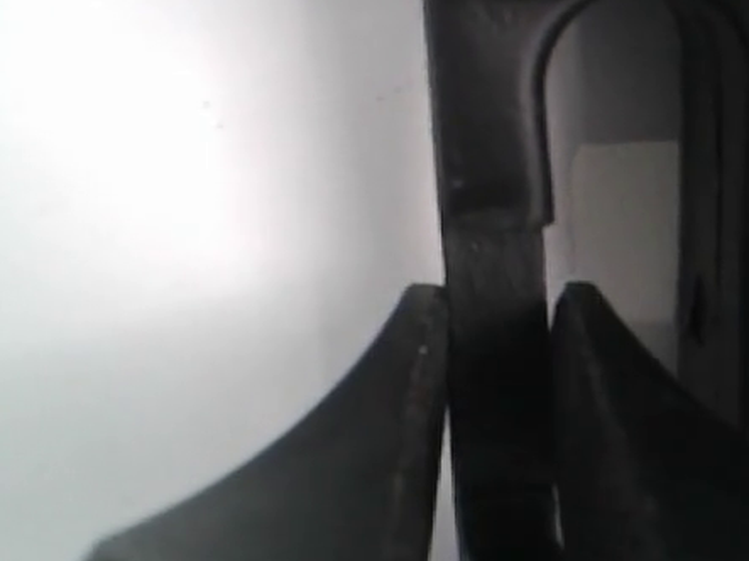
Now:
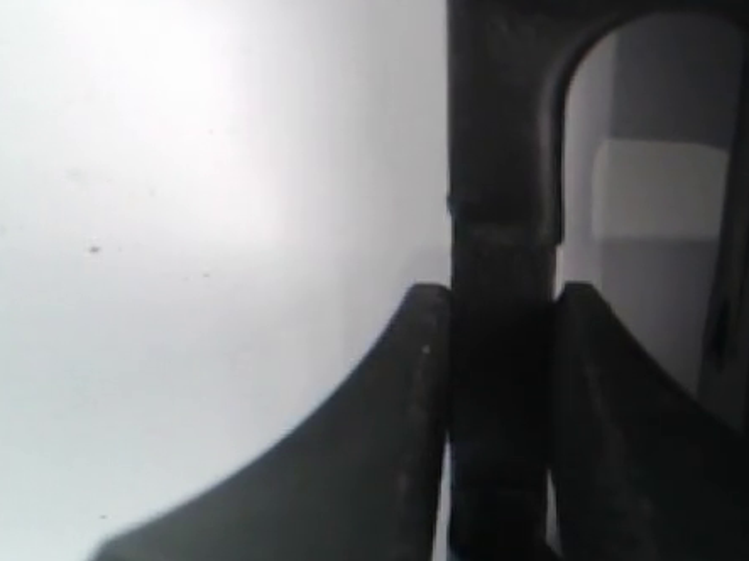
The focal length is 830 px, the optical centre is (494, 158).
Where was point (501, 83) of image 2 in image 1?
moved
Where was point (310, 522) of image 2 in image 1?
on the gripper
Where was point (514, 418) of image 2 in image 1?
moved
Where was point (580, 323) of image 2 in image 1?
on the gripper
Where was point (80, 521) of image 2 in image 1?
out of view
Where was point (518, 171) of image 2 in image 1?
moved
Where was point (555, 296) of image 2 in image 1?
on the gripper
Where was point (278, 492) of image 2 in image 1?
on the gripper
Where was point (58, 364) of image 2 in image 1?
out of view
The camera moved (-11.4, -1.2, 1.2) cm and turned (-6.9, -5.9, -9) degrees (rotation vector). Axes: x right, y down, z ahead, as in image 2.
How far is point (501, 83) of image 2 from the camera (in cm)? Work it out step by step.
In image 1: it moved, so can't triangulate
Estimated depth: about 10.1 cm
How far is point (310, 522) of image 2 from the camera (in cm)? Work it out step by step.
In image 1: it moves with the camera, so can't triangulate
Estimated depth: about 6.0 cm
